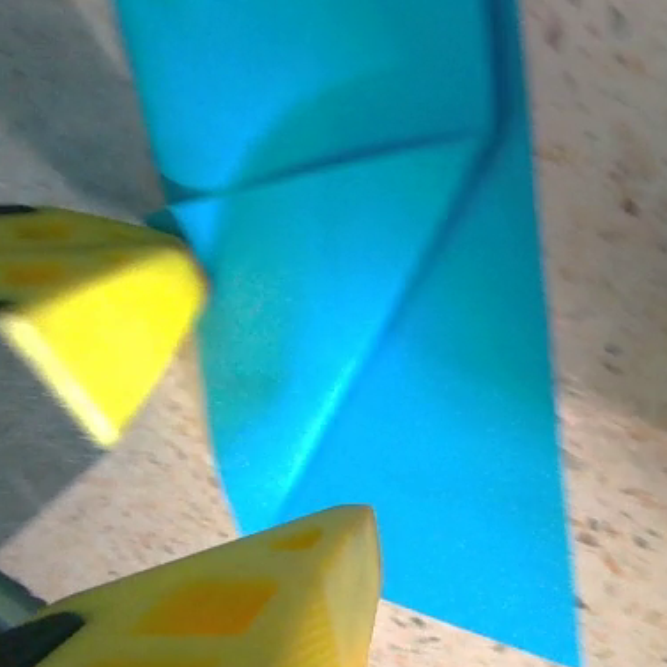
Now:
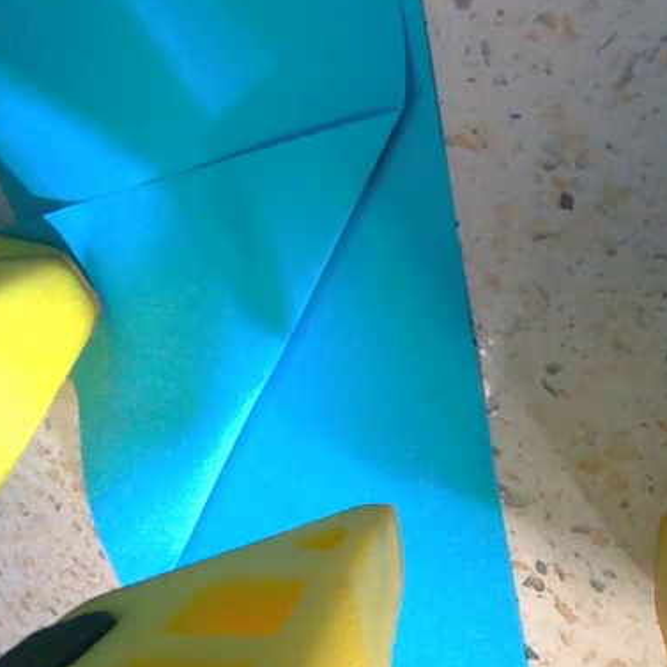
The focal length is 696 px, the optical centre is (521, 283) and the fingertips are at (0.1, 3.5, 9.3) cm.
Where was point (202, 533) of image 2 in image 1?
[304, 487]
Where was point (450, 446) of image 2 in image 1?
[521, 414]
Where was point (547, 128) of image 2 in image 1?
[617, 146]
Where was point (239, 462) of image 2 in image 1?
[342, 423]
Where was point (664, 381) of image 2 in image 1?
out of view
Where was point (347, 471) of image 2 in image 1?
[433, 433]
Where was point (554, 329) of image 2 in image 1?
[614, 315]
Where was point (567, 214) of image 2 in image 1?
[631, 219]
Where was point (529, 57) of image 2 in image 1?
[606, 88]
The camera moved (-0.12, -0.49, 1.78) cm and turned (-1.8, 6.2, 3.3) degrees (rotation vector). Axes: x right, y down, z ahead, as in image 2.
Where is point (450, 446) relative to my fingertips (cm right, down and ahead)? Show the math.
Match in image 1: (521, 414)
Lens distortion: small
Without the rotation = (521, 414) rotated by (1.8, -6.2, -3.3) degrees = (453, 394)
Shift in y = 394 - 446 = -52 px
Pixels from centre = 394 - 283 = 111 px
Depth = (focal length * move down - pixels from centre * move ahead) / shift = (696 * (-0.49) - 111 * 1.78) / (-52) = (-341.04 - 197.58) / (-52) = -538.62 / (-52) = 10.4 cm
Right of the camera = (x - centre x) * depth / focal length = (450 - 521) * 10.4 / 696 = -1.1 cm
Down from the camera = (y - centre y) * depth / focal length = (446 - 283) * 10.4 / 696 = 2.4 cm
Offset = (right, down, depth) - fingertips = (-1.1, 2.4, 10.4) - (0.1, 3.5, 9.3) = (-1.2, -1.1, 1.1) cm
Would closing now pinch that exact spot? maybe
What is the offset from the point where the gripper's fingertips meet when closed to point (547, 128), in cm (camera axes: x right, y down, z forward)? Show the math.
Match in image 1: (617, 146)
Lens distortion: small, but the point shifts too little to triangulate reliably
Depth: about 8.2 cm
Right of the camera = (x - centre x) * depth / focal length = (547 - 521) * 8.2 / 696 = 0.3 cm
Down from the camera = (y - centre y) * depth / focal length = (128 - 283) * 8.2 / 696 = -1.8 cm
Offset = (right, down, depth) - fingertips = (0.3, -1.8, 8.2) - (0.1, 3.5, 9.3) = (0.2, -5.3, -1.1) cm
Would closing now pinch that exact spot? no
